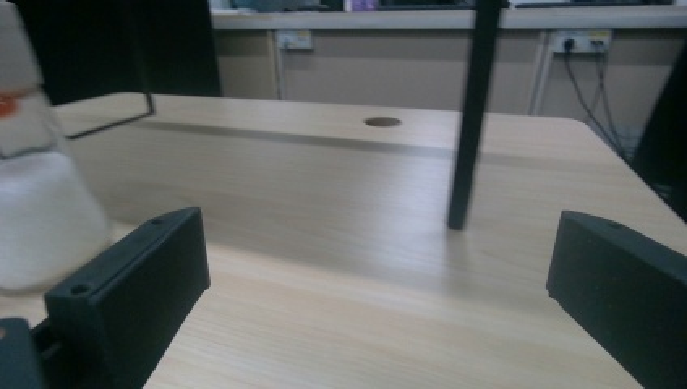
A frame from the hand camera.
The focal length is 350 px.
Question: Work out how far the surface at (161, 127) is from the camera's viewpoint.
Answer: About 0.478 meters.

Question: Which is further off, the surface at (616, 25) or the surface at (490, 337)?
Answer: The surface at (616, 25).

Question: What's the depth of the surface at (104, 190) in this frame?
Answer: About 0.305 meters.

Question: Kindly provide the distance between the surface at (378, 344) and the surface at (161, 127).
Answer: About 0.444 meters.

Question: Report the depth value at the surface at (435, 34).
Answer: About 1.523 meters.

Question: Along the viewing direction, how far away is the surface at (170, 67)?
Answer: About 1.373 meters.

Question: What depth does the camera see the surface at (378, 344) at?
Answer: About 0.157 meters.

